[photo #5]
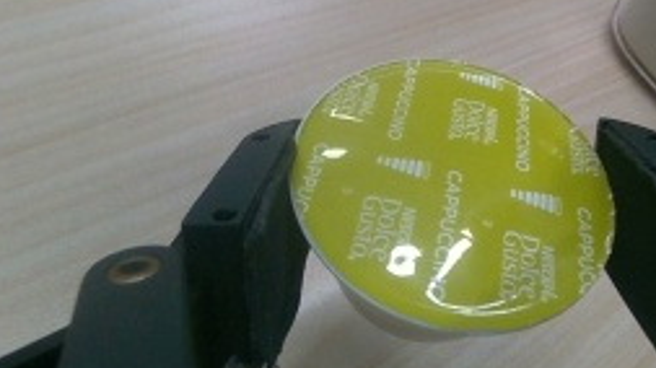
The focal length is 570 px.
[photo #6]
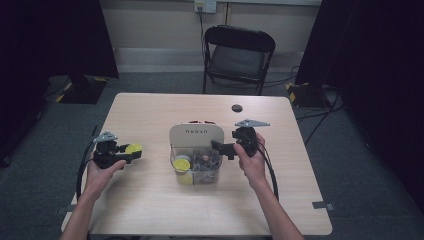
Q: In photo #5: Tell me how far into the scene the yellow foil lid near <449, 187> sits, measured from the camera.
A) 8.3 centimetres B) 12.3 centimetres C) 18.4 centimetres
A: A
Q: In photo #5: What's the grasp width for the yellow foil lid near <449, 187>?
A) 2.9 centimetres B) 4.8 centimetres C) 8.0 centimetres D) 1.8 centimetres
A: B
